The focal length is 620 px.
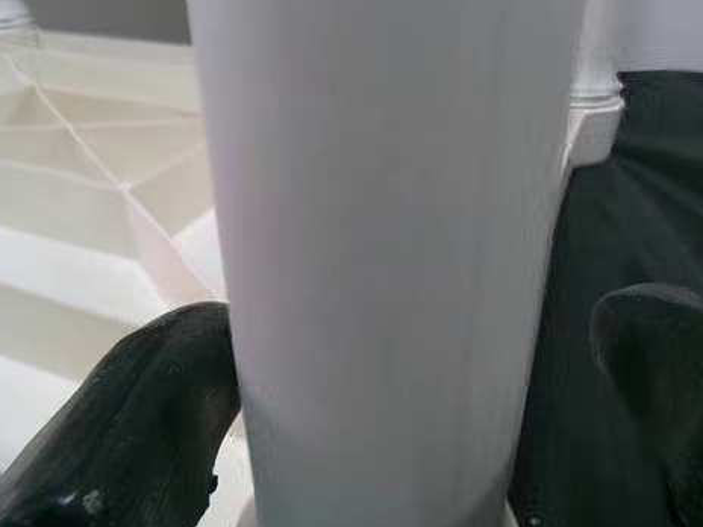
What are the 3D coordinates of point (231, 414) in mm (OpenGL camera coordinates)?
(-16, -20, -83)

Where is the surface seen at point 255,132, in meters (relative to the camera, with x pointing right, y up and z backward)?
(-0.010, 0.013, -0.061)

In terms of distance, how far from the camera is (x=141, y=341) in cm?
7.7

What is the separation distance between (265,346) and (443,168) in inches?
1.19

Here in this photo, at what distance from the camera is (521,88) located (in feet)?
0.191

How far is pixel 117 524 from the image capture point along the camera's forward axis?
60 mm

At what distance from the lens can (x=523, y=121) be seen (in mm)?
60

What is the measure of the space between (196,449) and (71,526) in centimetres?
1.8

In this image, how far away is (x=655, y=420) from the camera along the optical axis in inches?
3.19

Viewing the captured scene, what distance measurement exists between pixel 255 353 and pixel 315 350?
1.0cm

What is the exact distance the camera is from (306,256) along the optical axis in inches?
2.48

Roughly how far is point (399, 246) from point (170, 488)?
3.7 centimetres

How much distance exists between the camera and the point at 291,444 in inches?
3.04

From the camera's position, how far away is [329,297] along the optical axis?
0.065 meters

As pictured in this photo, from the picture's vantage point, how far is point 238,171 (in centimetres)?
6.4

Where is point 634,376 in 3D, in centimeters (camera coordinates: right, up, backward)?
(4.1, -1.6, -8.6)

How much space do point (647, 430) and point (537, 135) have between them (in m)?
0.048
